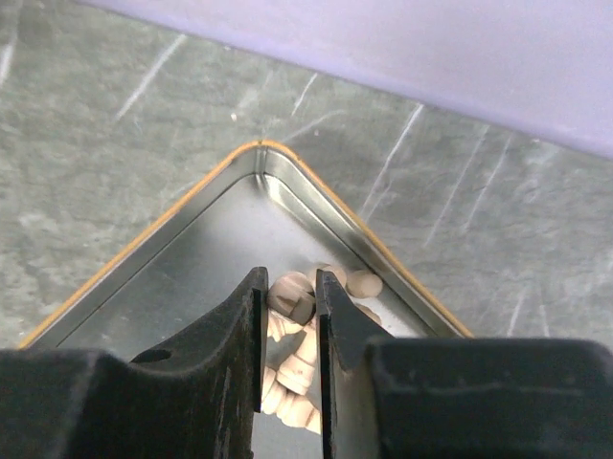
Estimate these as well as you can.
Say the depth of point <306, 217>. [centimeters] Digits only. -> 23.7
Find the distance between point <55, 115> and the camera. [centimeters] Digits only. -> 22.8
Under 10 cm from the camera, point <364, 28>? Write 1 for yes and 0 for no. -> 0
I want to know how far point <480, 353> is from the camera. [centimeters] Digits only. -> 3.3
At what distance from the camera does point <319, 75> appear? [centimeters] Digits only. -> 25.3
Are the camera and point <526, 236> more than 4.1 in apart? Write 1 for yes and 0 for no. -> 1
